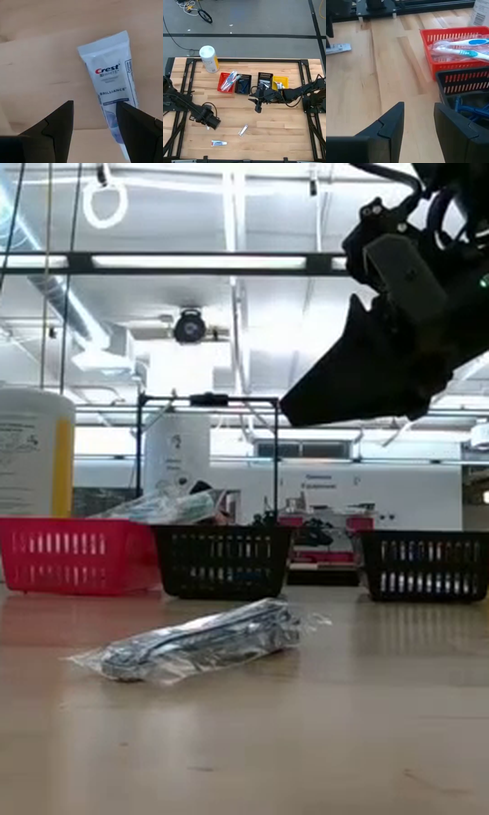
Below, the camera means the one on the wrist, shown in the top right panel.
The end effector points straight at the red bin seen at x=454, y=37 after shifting 9.2 centimetres right and 3.6 centimetres up.
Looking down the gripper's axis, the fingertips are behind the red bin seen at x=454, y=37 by 24.7 centimetres.
